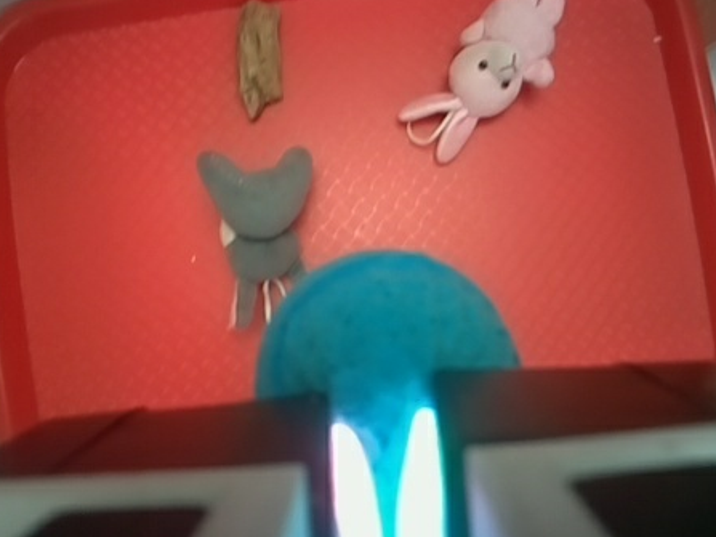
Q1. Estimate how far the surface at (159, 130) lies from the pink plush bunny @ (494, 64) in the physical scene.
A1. It's about 18.6 cm.

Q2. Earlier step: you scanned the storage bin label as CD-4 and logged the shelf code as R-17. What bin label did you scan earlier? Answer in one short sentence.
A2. The bin label I scanned was CD-4.

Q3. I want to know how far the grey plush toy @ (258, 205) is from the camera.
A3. 25.1 cm from the camera.

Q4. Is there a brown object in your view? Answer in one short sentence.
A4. Yes, there is a brown object in view.

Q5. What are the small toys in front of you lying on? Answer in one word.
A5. Tray

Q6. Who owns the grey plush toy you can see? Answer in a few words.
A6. Can't tell from the photo.

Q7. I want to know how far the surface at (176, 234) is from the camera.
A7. Somewhere near 29.2 cm.

